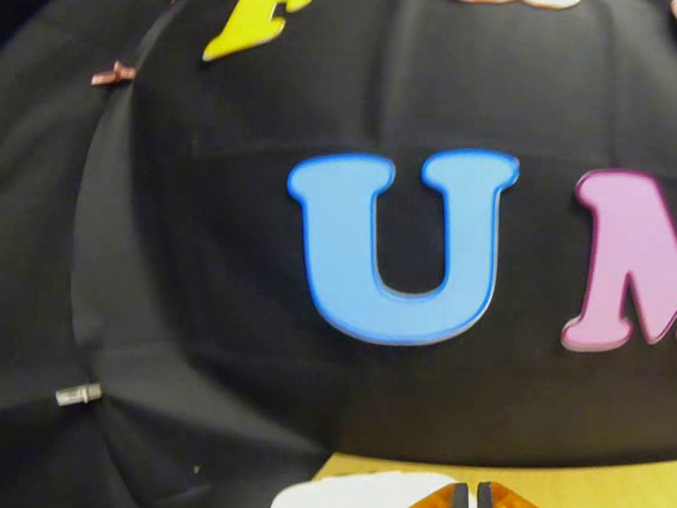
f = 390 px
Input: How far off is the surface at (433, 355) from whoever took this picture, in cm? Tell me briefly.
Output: 57.0 centimetres from the camera.
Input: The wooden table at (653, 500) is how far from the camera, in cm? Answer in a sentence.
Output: It's roughly 36.4 centimetres from the lens.
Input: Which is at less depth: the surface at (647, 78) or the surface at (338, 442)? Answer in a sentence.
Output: The surface at (647, 78) is nearer.
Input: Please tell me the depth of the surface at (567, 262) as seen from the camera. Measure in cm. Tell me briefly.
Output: About 47.4 centimetres.
